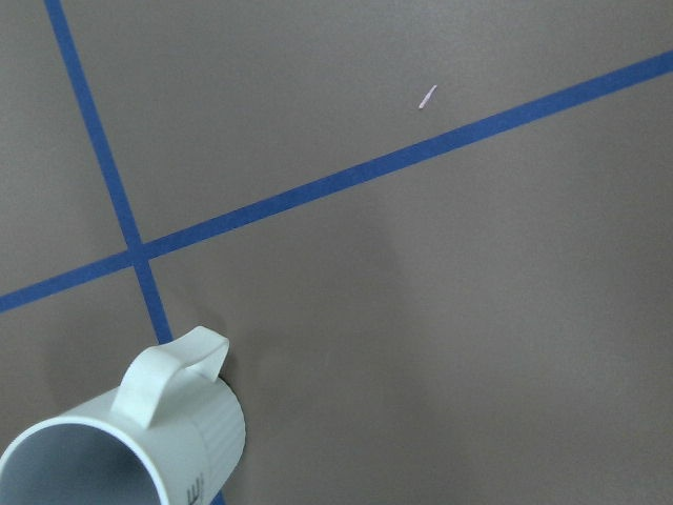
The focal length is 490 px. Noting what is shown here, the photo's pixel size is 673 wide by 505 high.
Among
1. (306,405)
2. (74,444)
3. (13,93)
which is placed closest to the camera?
(74,444)

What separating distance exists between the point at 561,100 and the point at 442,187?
7.4cm

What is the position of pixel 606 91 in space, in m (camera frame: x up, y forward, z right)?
(0.081, 0.247, 0.136)

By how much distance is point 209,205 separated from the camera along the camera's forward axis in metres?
0.28

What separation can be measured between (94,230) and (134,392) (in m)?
0.13

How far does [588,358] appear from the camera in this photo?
9.95 inches

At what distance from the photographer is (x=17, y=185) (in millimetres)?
303

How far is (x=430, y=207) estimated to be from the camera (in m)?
0.26

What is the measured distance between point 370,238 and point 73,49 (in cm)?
21.3

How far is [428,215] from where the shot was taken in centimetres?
26.4

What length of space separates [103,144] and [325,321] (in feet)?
0.56

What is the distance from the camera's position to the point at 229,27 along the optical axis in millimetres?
277

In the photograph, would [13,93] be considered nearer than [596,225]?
No

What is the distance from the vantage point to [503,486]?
26.3cm

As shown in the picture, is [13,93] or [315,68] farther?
[13,93]

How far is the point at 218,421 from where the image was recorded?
0.26 meters

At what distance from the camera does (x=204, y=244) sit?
0.28m

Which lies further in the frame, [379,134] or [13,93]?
[13,93]

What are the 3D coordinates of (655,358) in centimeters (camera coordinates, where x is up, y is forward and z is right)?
(-5.5, 24.8, 16.2)

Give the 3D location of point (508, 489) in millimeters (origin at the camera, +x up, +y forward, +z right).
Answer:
(-129, 262, 92)

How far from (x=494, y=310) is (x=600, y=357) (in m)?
0.06

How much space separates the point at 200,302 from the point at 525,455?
20.0cm

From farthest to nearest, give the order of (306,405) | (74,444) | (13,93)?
(13,93) → (306,405) → (74,444)
